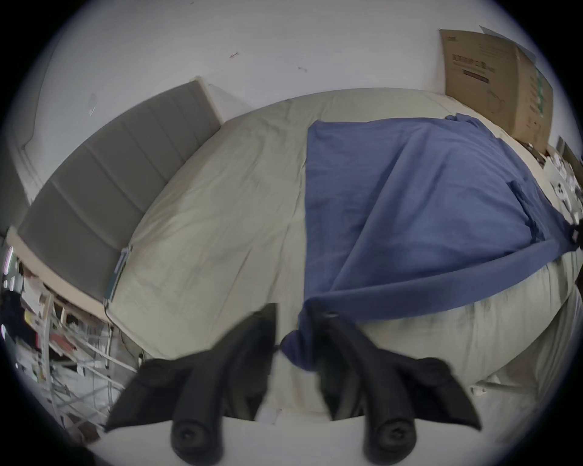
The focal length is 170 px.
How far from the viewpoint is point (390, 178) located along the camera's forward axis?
0.663 ft

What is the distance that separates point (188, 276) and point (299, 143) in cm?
35.4

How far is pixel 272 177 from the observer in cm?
30.6

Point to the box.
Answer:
(496, 82)

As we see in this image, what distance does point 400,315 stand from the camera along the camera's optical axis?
0.373 ft

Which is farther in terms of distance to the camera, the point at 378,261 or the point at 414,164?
the point at 414,164

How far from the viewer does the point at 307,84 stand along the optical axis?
740mm

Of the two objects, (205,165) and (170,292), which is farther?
(205,165)

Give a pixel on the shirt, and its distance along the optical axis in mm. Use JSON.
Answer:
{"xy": [410, 204], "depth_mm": 175}

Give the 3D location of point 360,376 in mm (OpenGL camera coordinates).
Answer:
(24, -50, -44)

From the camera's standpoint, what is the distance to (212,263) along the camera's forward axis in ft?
0.726

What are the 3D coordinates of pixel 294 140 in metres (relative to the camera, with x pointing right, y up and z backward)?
(0.007, 0.229, -0.383)

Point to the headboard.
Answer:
[117, 196]

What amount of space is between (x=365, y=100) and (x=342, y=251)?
2.223 feet

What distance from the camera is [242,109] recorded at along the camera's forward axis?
87.7 centimetres

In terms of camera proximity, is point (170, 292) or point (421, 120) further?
point (421, 120)

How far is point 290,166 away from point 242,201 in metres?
0.112

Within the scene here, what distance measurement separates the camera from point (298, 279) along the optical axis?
0.173 meters

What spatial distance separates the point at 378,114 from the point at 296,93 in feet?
2.133

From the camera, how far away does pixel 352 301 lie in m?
0.123
